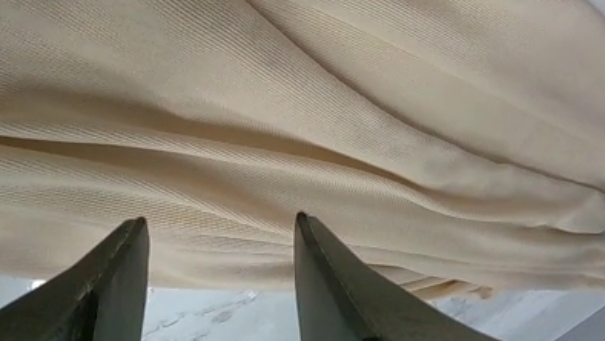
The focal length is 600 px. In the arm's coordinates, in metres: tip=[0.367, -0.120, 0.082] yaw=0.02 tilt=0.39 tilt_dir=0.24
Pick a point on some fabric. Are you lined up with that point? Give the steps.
Fabric: at (36, 14)
Spot straight below the gripper: (139, 70)
Error right in the image ~ -0.027 m
Error up in the image ~ 0.028 m
Image right, in the arm's axes = (cos(yaw), sin(yaw)) = (cos(0.02), sin(0.02)) = (1.000, 0.020)
Image up, in the arm's axes = (-sin(yaw), cos(yaw)) = (-0.020, 1.000)
Move = error right * image right + error up * image up = -0.027 * (1.000, 0.020) + 0.028 * (-0.020, 1.000) = (-0.028, 0.027) m
Target = tip + move = (0.367, -0.120) + (-0.028, 0.027) = (0.339, -0.093) m
Distance to move = sqrt((-0.028)**2 + 0.027**2) = 0.039 m
Lined up (within 0.02 m)? 0.039 >= 0.02, so no
